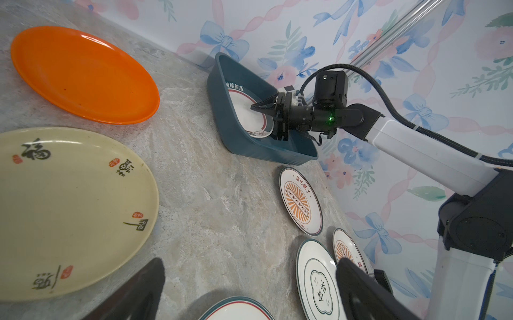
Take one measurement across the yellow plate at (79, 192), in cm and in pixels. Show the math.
True size ~ 15.2 cm
Opposite edges: (79, 129), (79, 289)
Size in pixels = 289 - 129 = 160 px
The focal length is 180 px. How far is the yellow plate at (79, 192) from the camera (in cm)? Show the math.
Depth = focal length * true size / size in pixels = 180 * 15.2 / 160 = 17.1 cm
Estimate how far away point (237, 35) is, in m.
0.476
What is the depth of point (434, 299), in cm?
33.7
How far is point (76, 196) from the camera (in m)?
0.186
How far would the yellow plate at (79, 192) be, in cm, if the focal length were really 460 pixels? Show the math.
Depth = focal length * true size / size in pixels = 460 * 15.2 / 160 = 43.7 cm
